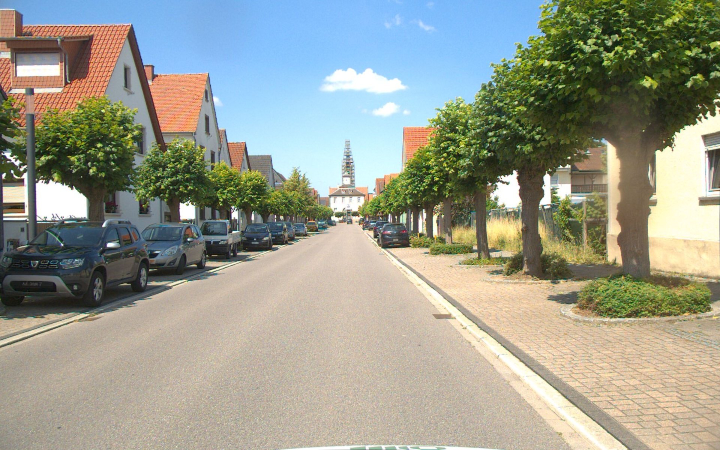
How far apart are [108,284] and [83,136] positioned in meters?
4.92

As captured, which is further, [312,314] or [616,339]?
[312,314]

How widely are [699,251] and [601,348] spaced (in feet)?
25.5

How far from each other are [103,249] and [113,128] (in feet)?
15.1

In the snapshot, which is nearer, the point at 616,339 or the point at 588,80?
the point at 616,339

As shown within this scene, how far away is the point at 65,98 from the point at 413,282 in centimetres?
1767

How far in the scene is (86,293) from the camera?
38.2ft

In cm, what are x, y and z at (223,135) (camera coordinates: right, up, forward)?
(-1193, 689, 5078)

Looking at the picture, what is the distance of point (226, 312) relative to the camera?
1092 centimetres

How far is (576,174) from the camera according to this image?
2908 inches

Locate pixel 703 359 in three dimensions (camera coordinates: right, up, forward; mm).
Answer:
(3465, -1349, 6217)

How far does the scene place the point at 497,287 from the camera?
13253mm

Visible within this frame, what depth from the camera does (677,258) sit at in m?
14.2

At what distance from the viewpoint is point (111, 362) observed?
704 cm

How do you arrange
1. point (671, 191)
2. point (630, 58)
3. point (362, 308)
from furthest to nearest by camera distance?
1. point (671, 191)
2. point (362, 308)
3. point (630, 58)

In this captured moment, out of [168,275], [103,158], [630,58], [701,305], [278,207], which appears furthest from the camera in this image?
[278,207]

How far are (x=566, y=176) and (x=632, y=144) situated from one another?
66.6m

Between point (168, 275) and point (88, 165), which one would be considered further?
point (168, 275)

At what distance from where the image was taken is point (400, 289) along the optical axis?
14.0 m

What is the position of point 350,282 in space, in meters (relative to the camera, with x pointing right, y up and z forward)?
(-0.40, -1.50, 15.67)

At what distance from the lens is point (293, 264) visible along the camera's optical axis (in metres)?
23.3

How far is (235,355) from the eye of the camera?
23.0 feet

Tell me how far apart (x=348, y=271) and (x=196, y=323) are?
9654 mm
